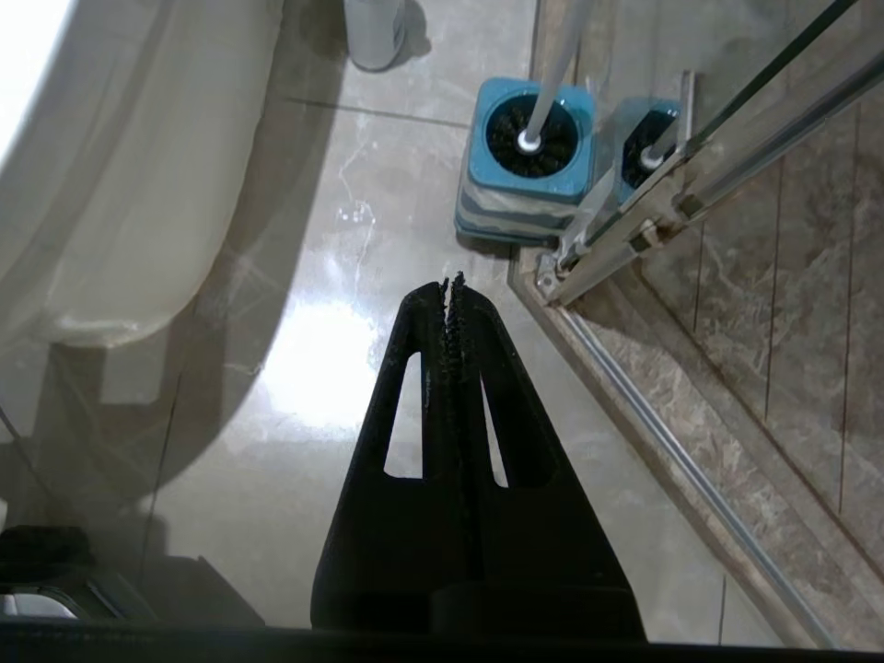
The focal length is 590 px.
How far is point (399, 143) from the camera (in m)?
0.678
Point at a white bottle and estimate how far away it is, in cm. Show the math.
Location: (377, 30)
Opposite edges: (347, 35), (404, 35)
Span in the image = 404 - 347 = 57 px
True span ~ 6.6 cm
Depth = focal length * true span / span in the image = 590 * 6.6 / 57 = 68.3 cm
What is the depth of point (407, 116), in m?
0.684
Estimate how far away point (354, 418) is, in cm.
63.0
